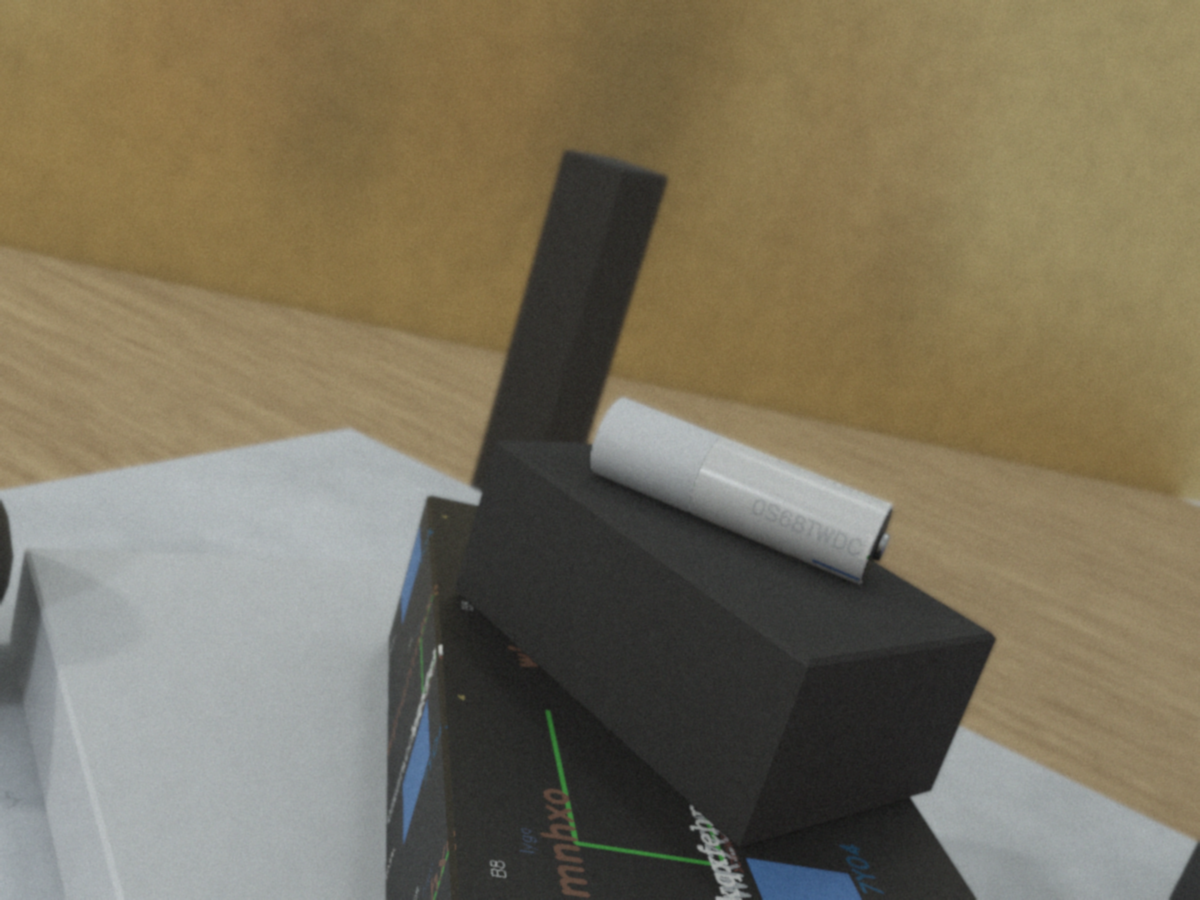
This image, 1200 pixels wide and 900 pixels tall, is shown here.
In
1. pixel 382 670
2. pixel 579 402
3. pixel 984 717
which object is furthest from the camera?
pixel 984 717

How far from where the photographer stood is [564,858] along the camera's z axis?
0.162m

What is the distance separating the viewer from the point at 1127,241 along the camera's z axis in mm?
3816

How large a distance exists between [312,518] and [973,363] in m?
3.659

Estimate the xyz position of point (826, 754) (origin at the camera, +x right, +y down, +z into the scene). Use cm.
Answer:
(3.3, 4.5, 17.9)

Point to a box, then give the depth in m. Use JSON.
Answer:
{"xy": [719, 646], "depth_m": 0.178}

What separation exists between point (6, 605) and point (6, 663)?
0.027 metres

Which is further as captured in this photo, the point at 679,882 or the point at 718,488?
the point at 718,488

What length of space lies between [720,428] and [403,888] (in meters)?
3.132

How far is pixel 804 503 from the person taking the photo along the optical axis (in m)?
0.198

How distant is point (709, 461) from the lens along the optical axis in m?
0.203

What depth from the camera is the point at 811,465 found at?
126.19 inches

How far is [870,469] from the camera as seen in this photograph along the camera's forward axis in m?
3.351

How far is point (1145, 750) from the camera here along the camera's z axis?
2.063 meters

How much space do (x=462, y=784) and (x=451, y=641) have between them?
1.64 inches

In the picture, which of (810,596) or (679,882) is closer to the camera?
(679,882)

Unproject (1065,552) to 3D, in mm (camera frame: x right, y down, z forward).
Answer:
(1188, 262, 3126)

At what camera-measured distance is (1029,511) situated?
11.256ft
